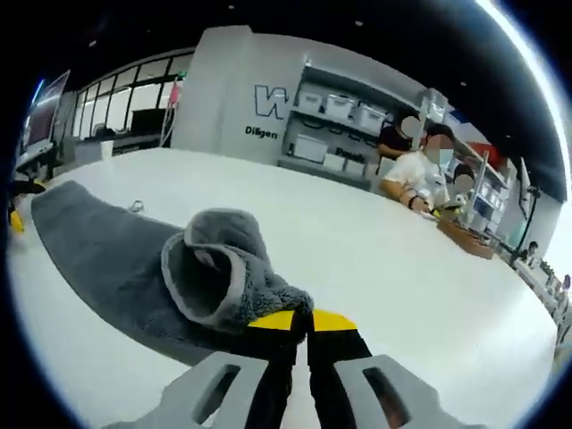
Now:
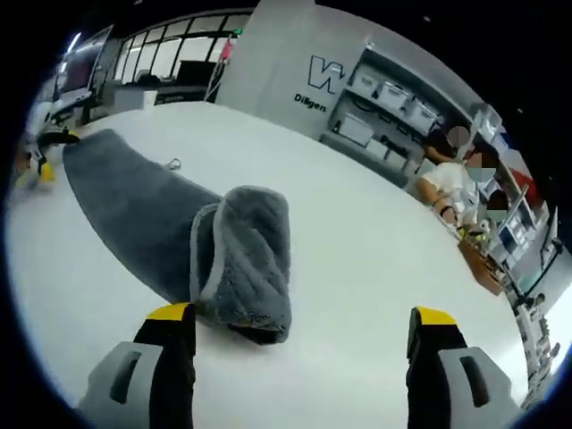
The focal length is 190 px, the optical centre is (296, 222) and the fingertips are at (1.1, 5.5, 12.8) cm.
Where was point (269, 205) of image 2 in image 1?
[237, 224]
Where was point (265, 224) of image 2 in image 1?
[238, 245]
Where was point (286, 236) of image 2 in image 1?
[262, 252]
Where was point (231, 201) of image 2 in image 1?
[199, 227]
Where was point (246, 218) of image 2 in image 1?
[217, 241]
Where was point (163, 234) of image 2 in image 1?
[134, 273]
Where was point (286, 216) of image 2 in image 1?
[257, 233]
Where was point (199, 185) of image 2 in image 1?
[163, 222]
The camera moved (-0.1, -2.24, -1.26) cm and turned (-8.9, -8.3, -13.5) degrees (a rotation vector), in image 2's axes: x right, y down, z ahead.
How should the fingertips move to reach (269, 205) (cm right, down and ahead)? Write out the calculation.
Match in image 1: (237, 224)
Lens distortion: small
Without the rotation = (237, 224) rotated by (8.9, 8.3, 13.5) degrees = (270, 184)
Parallax in y = 184 - 205 = -21 px
Pixels from centre = 184 - 222 = -38 px
Depth = (focal length · move down - pixels from centre · move ahead) / parallax = (190 · (-2.24) - (-38) · (-1.26)) / (-21) = (-425.6 - 47.88) / (-21) = -473.48 / (-21) = 22.5 cm
Right of the camera = (x - centre x) · depth / focal length = (269 - 296) · 22.5 / 190 = -3.2 cm
Down from the camera = (y - centre y) · depth / focal length = (205 - 222) · 22.5 / 190 = -2.0 cm
Offset = (right, down, depth) - fingertips = (-3.2, -2.0, 22.5) - (1.1, 5.5, 12.8) = (-4.3, -7.5, 9.7) cm
If I closed now, would that point be between the fingertips? no
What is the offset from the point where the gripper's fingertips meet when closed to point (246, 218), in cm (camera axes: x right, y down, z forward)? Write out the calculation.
Match in image 1: (217, 241)
Lens distortion: small
Without the rotation = (217, 241) rotated by (8.9, 8.3, 13.5) degrees = (249, 196)
Parallax in y = 196 - 218 = -22 px
Pixels from centre = 196 - 222 = -26 px
Depth = (focal length · move down - pixels from centre · move ahead) / parallax = (190 · (-2.24) - (-26) · (-1.26)) / (-22) = (-425.6 - 32.76) / (-22) = -458.36 / (-22) = 20.8 cm
Right of the camera ≈ -5.7 cm
Down from the camera ≈ -0.5 cm
Offset = (right, down, depth) - fingertips = (-5.7, -0.5, 20.8) - (1.1, 5.5, 12.8) = (-6.8, -6.0, 8.0) cm
If I closed now, would that point be between the fingertips? no
